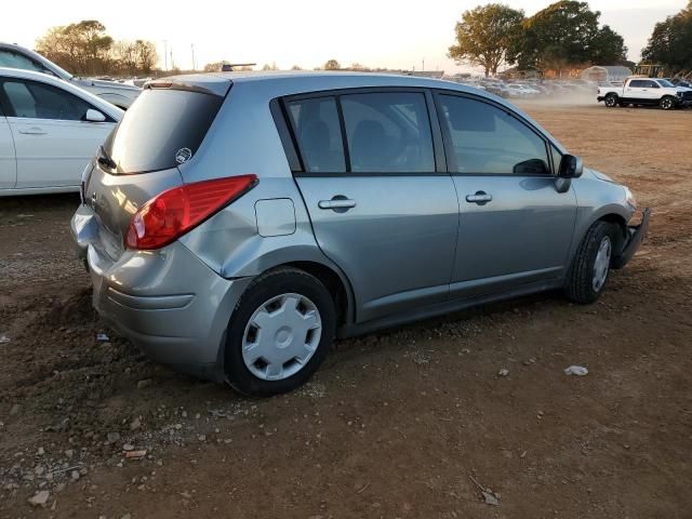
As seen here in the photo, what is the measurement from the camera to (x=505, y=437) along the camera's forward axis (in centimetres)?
304

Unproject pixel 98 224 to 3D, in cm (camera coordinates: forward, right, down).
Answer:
(350, -141, -20)

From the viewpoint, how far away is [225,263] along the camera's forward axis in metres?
2.91

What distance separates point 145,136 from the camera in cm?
327

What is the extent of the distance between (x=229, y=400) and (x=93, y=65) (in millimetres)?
62700

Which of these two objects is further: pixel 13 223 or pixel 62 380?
pixel 13 223

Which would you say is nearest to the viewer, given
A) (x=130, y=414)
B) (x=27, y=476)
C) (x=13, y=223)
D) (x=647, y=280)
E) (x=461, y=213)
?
(x=27, y=476)

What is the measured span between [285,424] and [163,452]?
1.96 feet

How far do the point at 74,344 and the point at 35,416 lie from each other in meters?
0.82

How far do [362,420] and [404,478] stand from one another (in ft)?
1.61

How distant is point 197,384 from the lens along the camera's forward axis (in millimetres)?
3416

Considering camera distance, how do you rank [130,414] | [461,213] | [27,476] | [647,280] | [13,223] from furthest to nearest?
1. [13,223]
2. [647,280]
3. [461,213]
4. [130,414]
5. [27,476]

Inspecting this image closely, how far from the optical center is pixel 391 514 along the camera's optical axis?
2.49 meters

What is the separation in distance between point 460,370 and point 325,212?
131 cm

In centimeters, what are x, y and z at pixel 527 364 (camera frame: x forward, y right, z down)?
(381, 112, 65)

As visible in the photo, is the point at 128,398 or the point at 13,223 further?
the point at 13,223

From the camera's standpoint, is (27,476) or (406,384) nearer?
(27,476)

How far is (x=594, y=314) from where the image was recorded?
4.66m

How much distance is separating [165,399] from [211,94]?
5.26ft

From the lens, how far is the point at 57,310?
13.9 feet

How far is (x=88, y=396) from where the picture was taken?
3.22 meters

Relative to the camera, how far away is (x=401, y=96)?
145 inches

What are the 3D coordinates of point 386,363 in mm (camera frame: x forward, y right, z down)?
(3740, 247, 635)
